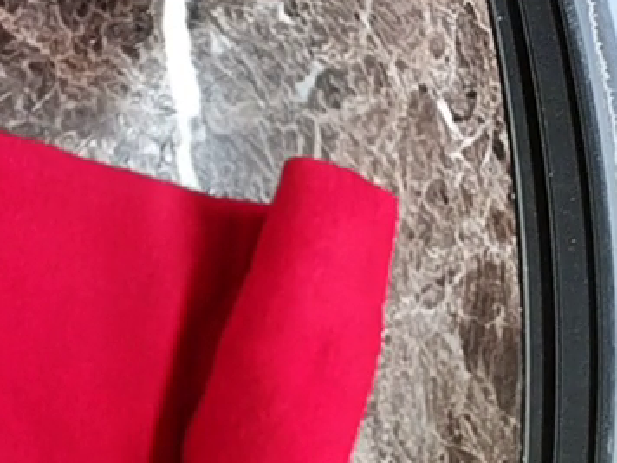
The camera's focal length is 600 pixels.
Question: Which is closer to the camera if you compare pixel <428, 110> and pixel <146, 439>?
Answer: pixel <146, 439>

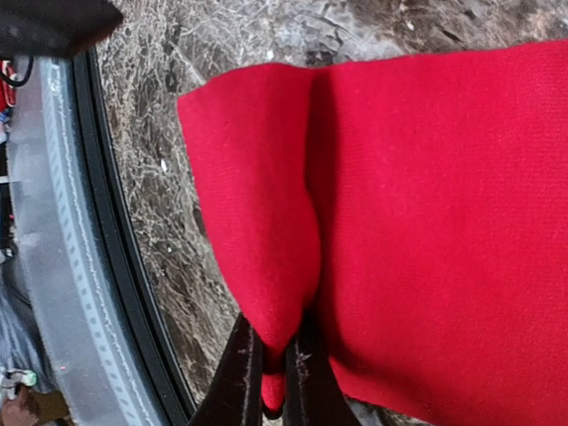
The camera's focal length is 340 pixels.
Question: Which is closer to the camera if you compare pixel <42, 321> and pixel <234, 31>?
Answer: pixel <234, 31>

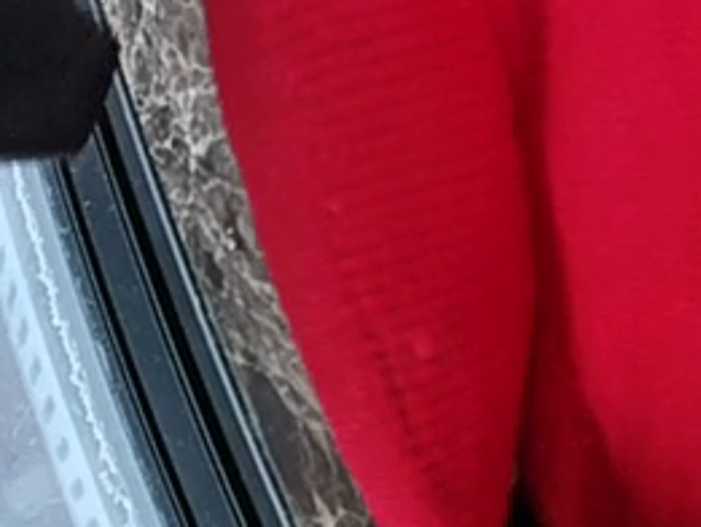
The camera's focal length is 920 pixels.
Question: Which is closer to the camera if you compare pixel <55, 143> and pixel <213, 232>?
Answer: pixel <55, 143>

